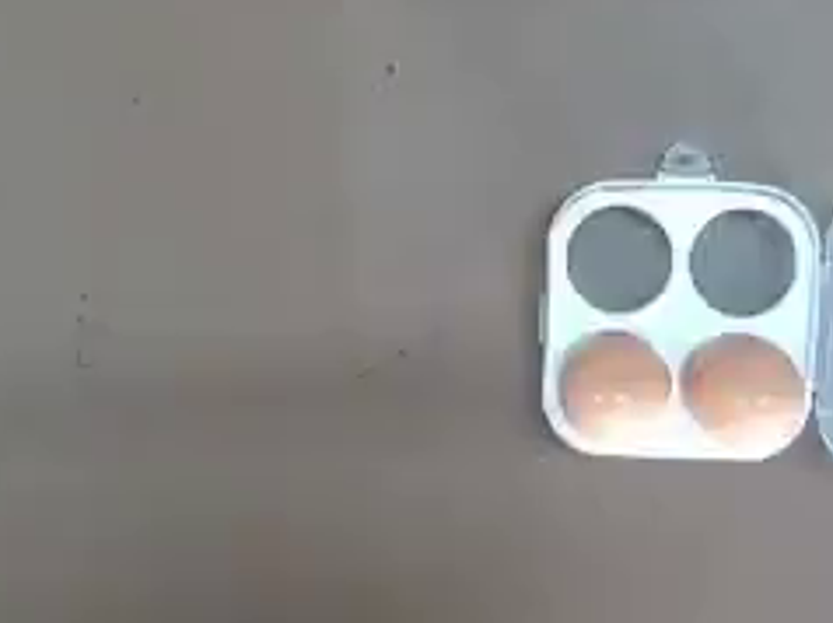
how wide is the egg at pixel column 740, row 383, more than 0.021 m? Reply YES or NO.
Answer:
YES
